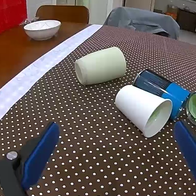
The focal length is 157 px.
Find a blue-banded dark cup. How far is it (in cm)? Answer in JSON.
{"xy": [162, 89], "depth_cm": 28.2}
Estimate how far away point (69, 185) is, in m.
0.168
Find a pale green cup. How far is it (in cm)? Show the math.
Location: (100, 68)
Edge pixels: (96, 51), (104, 82)
Apparent size = √((104 − 96)² + (82 − 51)²) = 32 px
Real size ≈ 7.3 cm
Distance from the camera = focal length × real size ÷ apparent size = 157 × 7.3 ÷ 32 = 35.8 cm
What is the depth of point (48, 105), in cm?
29.3
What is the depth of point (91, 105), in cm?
30.9
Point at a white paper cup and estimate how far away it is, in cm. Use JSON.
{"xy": [144, 109], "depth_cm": 23.5}
